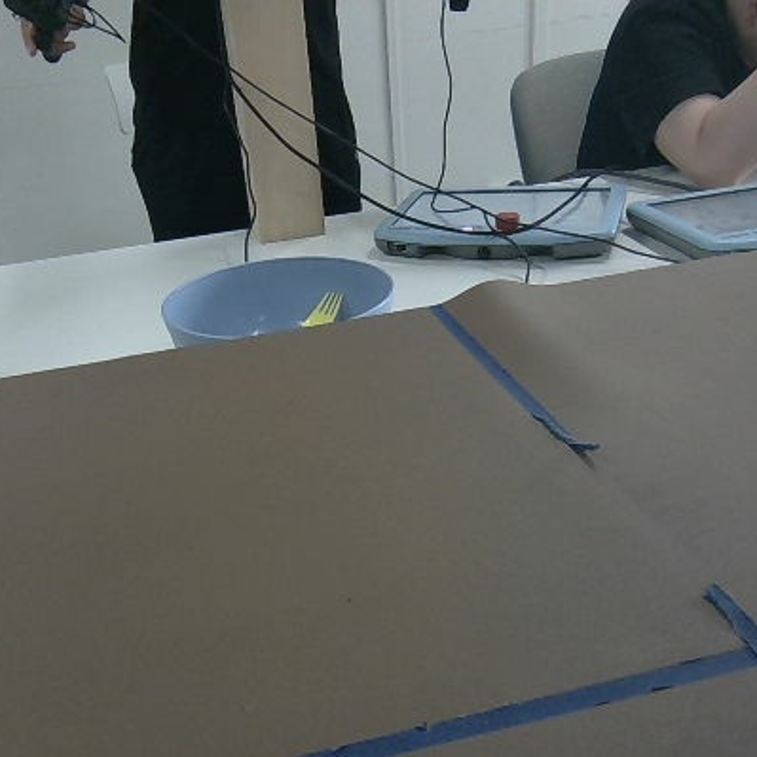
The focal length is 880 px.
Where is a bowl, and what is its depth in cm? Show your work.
Location: (253, 298)
Edge pixels: (162, 314), (388, 276)
Apparent span = √((388 - 162)² + (314 - 276)²) = 229 px
Real span ≈ 19.6 cm
Depth = focal length · real span / apparent span = 880 · 19.6 / 229 = 75.3 cm
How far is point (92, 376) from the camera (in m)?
0.609
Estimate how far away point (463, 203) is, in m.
1.169
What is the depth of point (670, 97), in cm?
124.9
